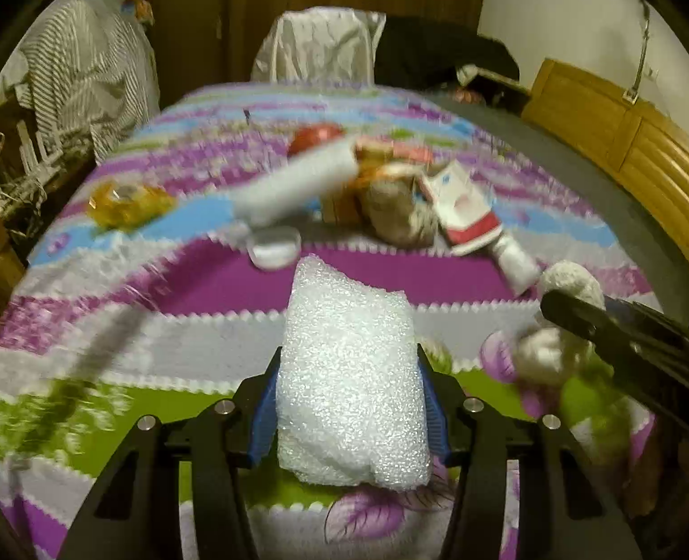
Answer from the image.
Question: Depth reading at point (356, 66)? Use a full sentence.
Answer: In camera coordinates, point (356, 66) has a depth of 47.0 in.

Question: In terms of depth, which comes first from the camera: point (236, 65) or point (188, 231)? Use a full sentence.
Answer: Of point (236, 65) and point (188, 231), the camera is closer to point (188, 231).

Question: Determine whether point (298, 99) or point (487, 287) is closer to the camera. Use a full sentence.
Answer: Weighing point (298, 99) against point (487, 287) for camera distance, the nearer is point (487, 287).

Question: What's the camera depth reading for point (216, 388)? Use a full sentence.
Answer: The camera sees point (216, 388) at a depth of 4.9 in.

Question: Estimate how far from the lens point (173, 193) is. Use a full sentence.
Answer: Point (173, 193) sits 10.3 in from the camera.

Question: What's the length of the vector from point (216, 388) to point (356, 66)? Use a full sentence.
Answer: A straight line from point (216, 388) to point (356, 66) would be 64.7 in long.

